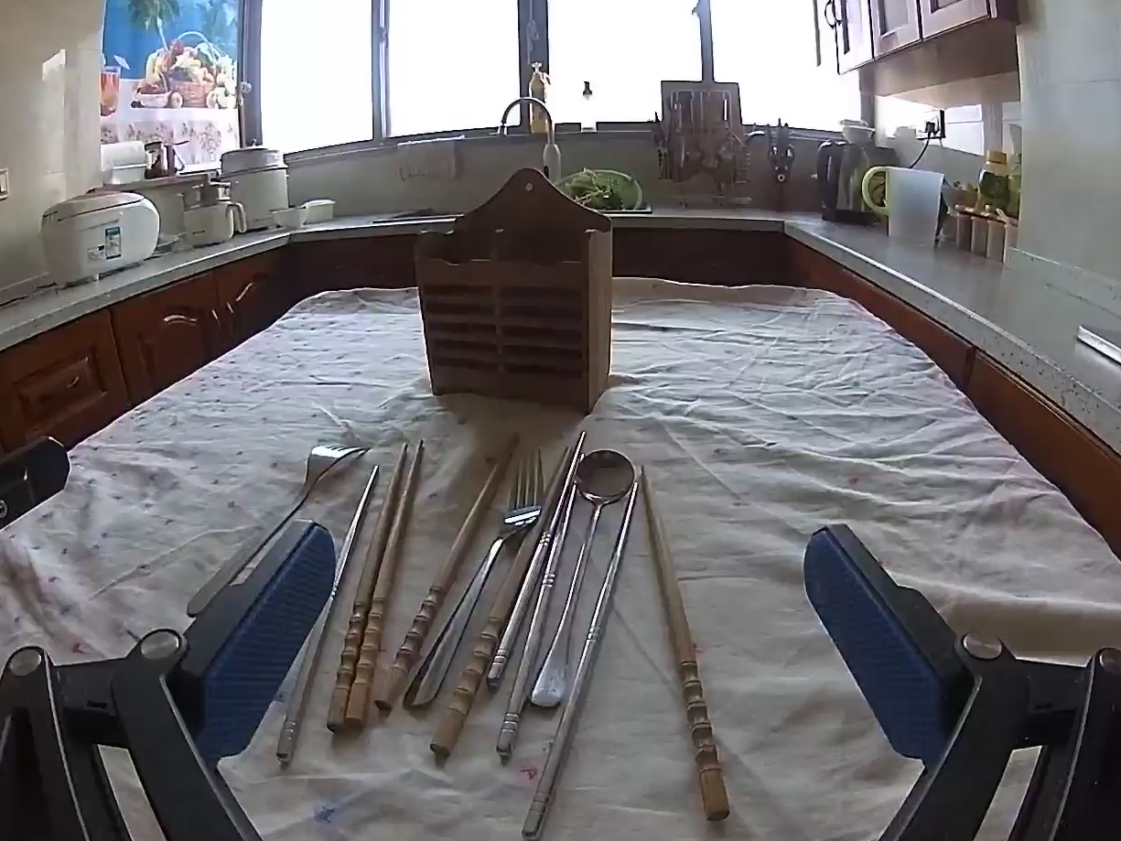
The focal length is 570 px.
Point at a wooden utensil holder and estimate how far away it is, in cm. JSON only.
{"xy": [511, 285], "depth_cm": 42.3}
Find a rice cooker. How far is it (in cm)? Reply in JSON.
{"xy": [104, 231], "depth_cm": 102.7}
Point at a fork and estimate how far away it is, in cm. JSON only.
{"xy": [526, 484], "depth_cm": 33.7}
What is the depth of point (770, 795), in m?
0.136
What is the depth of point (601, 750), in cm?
16.4
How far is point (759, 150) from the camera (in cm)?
164.9
